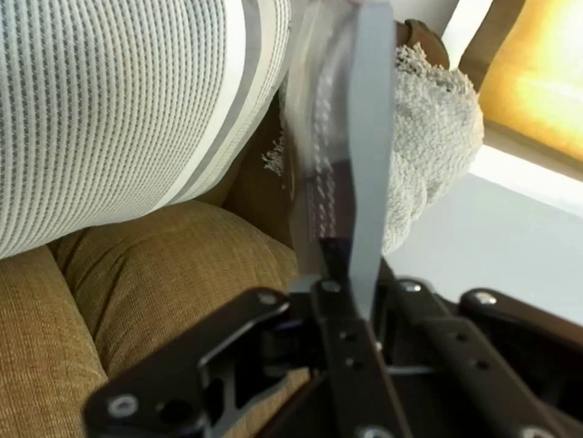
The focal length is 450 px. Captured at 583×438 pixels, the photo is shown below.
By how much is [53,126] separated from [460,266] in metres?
1.24

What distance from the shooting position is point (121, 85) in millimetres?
314

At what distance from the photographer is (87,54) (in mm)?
282

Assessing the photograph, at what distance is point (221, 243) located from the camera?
81.0 centimetres

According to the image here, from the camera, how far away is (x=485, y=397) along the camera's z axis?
0.08 m

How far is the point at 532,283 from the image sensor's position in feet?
4.14

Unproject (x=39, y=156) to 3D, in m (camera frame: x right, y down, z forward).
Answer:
(-0.168, -0.042, 0.286)

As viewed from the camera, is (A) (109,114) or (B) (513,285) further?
(B) (513,285)

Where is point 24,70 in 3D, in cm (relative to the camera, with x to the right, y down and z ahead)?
(-15.7, -8.7, 25.2)

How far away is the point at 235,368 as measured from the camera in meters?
0.11

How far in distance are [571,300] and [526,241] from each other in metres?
0.20

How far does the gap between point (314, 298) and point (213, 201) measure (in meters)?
0.91

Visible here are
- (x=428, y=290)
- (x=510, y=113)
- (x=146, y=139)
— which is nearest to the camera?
(x=428, y=290)

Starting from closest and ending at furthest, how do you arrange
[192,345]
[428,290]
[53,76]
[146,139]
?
1. [192,345]
2. [428,290]
3. [53,76]
4. [146,139]

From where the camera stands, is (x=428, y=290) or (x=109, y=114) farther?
(x=109, y=114)

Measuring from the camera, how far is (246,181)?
1.04 metres

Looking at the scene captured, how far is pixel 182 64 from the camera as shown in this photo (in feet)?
1.16

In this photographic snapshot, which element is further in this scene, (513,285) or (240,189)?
(513,285)

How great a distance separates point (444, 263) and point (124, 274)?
976 mm

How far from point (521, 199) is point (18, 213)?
118.7cm

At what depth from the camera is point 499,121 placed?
3.853ft

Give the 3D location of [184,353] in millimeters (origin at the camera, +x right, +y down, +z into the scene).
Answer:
(-24, 29, 96)

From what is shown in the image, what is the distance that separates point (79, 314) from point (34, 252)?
9.7 centimetres
